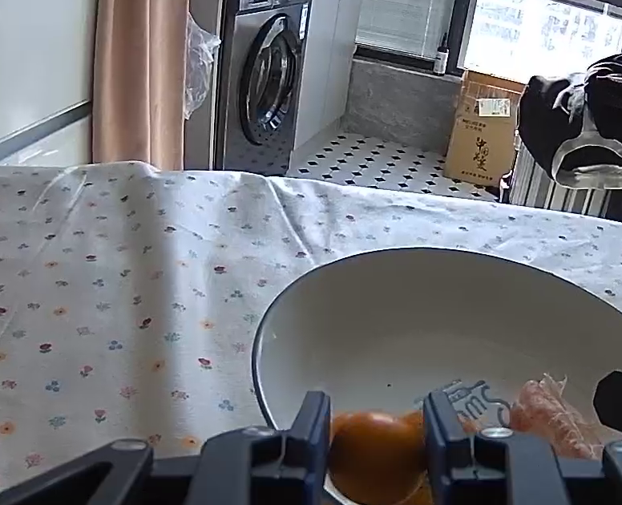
more distant of pixel (x=513, y=70) / the small orange fruit at (x=377, y=456)	pixel (x=513, y=70)
the white bowl at (x=547, y=292) observed depth	32 centimetres
lens-to-flowered cloth at (x=26, y=308) distance	31 centimetres
closer to camera (pixel (x=369, y=109) vs pixel (x=504, y=89))	pixel (x=504, y=89)
additional distance pixel (x=549, y=17) beyond pixel (x=551, y=229)	199 centimetres
deeper of pixel (x=591, y=189) and pixel (x=571, y=51)	pixel (x=571, y=51)
3D distance between the flowered cloth at (x=26, y=308) and the small orange fruit at (x=377, y=456)	26 centimetres
